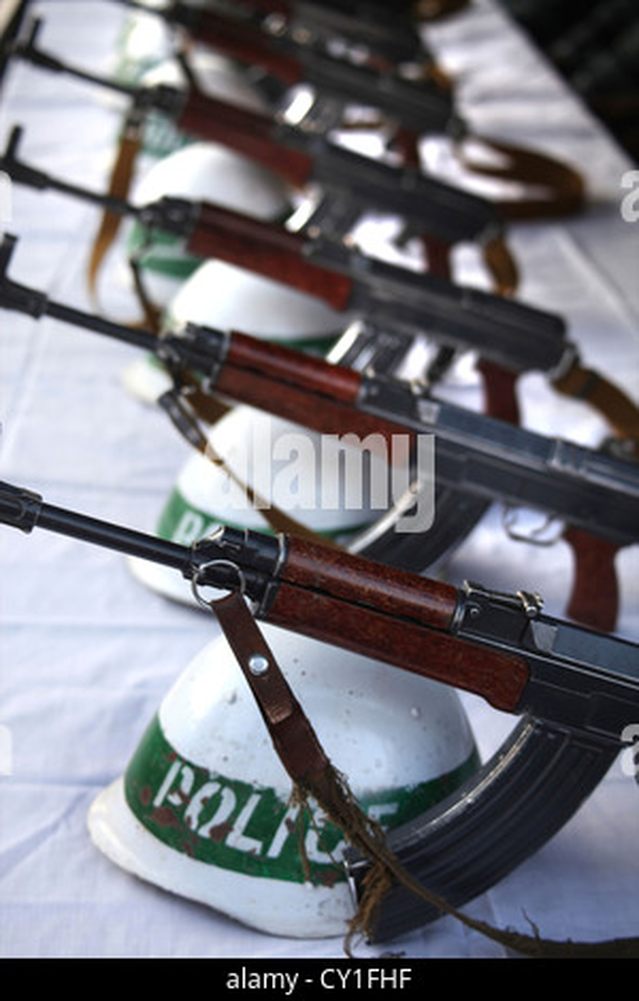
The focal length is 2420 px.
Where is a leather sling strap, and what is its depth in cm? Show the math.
Position in the image: (271, 691)
Edge pixels: (226, 597), (309, 774)
Apparent span = √((309 - 226)² + (774 - 597)²) = 195 px
Actual span ≈ 14.0 cm
Distance from the camera = focal length · actual span / apparent span = 2420 · 14.0 / 195 = 173.7 cm
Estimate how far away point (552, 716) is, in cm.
179.6
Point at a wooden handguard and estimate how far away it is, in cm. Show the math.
Position in the image: (390, 622)
Edge pixels: (282, 571), (525, 686)
Apparent span = √((525 - 282)² + (686 - 571)²) = 269 px
Actual span ≈ 19.4 cm
Distance from the camera = focal length · actual span / apparent span = 2420 · 19.4 / 269 = 174.5 cm
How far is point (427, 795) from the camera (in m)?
1.863
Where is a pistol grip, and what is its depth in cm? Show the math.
Position in the image: (593, 582)
Edge pixels: (586, 533), (599, 631)
Apparent span = √((599 - 586)² + (631 - 533)²) = 99 px
Actual span ≈ 9.3 cm
Distance from the camera = focal length · actual span / apparent span = 2420 · 9.3 / 99 = 227.3 cm
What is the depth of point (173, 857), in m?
1.855
